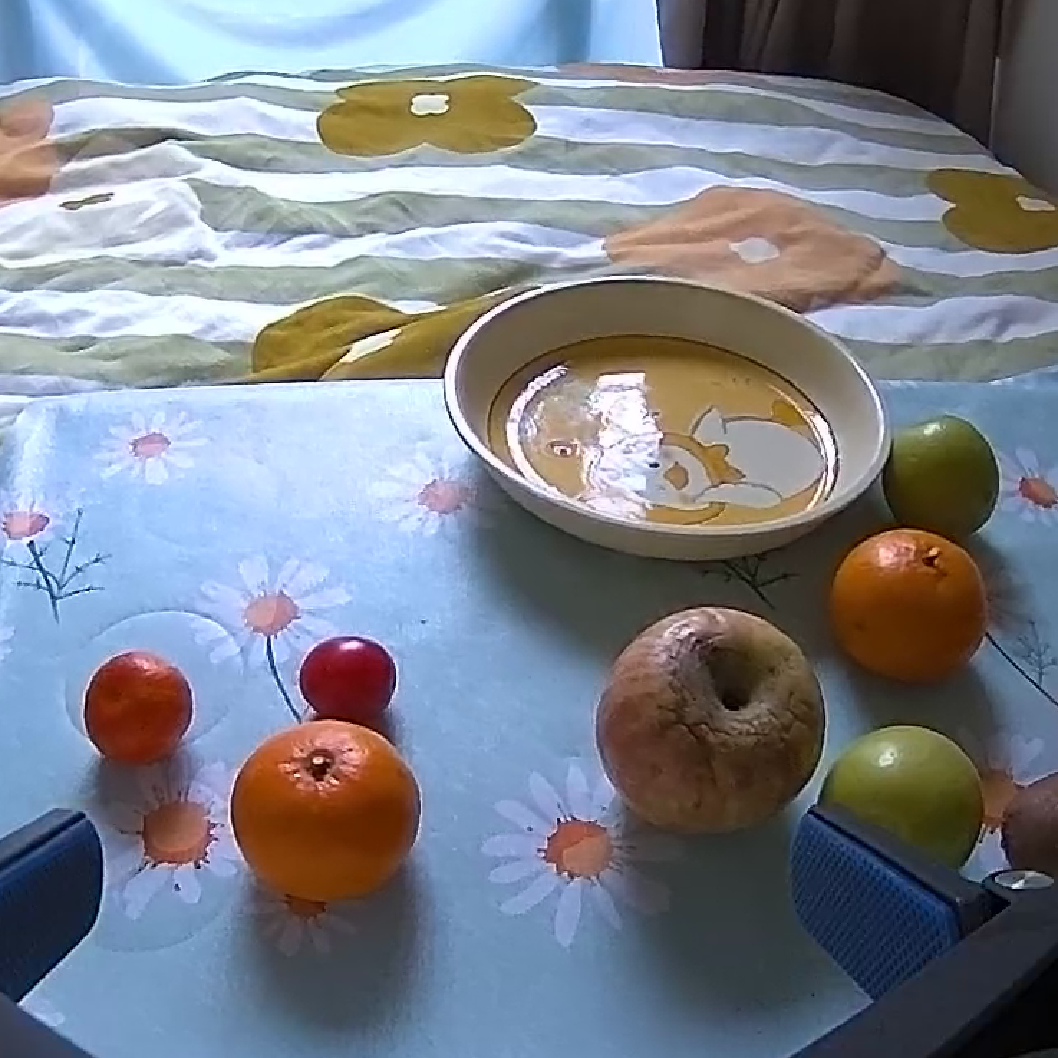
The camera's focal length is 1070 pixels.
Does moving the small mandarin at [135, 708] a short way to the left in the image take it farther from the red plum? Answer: yes
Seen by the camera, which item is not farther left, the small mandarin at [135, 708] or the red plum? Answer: the red plum
